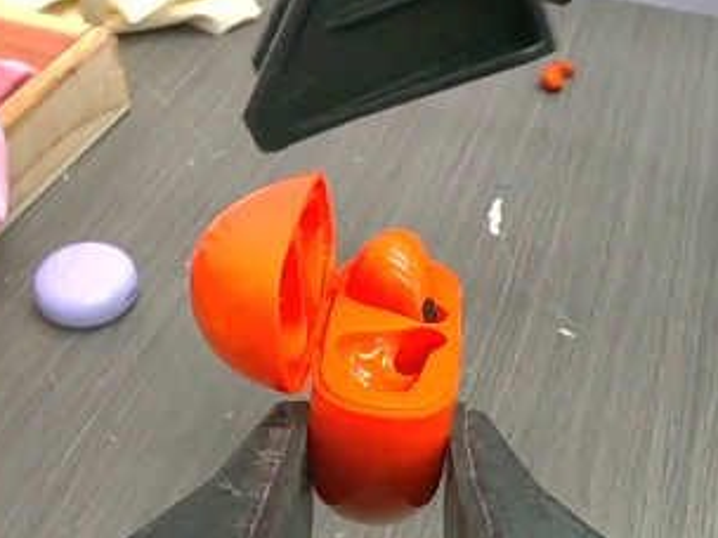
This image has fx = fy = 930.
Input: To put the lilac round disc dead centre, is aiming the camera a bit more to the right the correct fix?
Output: No
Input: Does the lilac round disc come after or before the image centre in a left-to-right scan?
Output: Before
